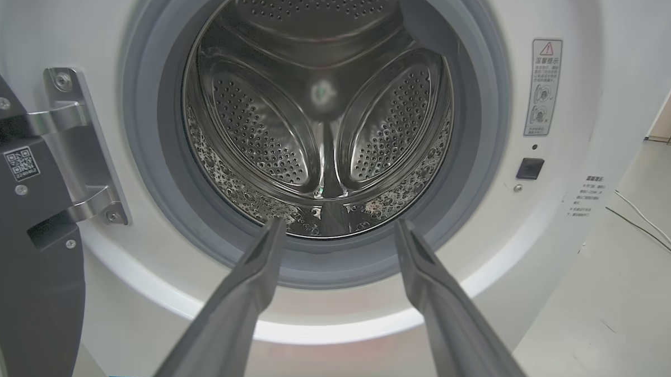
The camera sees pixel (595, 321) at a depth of 67 cm.
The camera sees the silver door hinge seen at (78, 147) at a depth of 23 cm.
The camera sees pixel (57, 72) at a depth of 20 cm.
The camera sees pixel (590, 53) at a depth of 19 cm.
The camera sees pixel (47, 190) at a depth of 20 cm.
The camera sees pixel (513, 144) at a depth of 23 cm.
